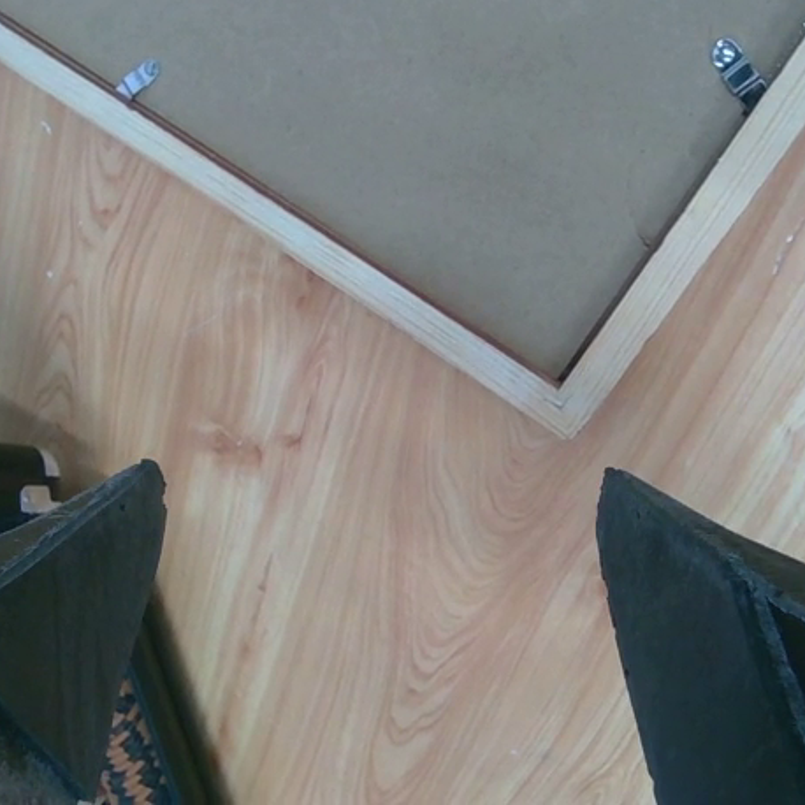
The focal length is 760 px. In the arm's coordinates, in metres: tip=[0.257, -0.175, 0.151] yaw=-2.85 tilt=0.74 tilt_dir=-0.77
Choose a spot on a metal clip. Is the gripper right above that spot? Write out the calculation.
Metal clip: at (746, 83)
Where the gripper would land: (527, 355)
Error right in the picture ≈ 0.057 m
Error up in the picture ≈ 0.087 m
Picture right, in the arm's axes = (cos(yaw), sin(yaw)) = (cos(-2.85), sin(-2.85)) = (-0.958, -0.287)
Picture up, in the arm's axes = (-sin(yaw), cos(yaw)) = (0.287, -0.958)
Move = error right · picture right + error up · picture up = 0.057 · (-0.958, -0.287) + 0.087 · (0.287, -0.958) = (-0.030, -0.100) m
Goal = tip + move = (0.257, -0.175) + (-0.030, -0.100) = (0.227, -0.275) m
Length of the move = √((-0.030)² + (-0.100)²) = 0.104 m
Lined up (within 0.02 m)? 0.104 ≥ 0.02, so no
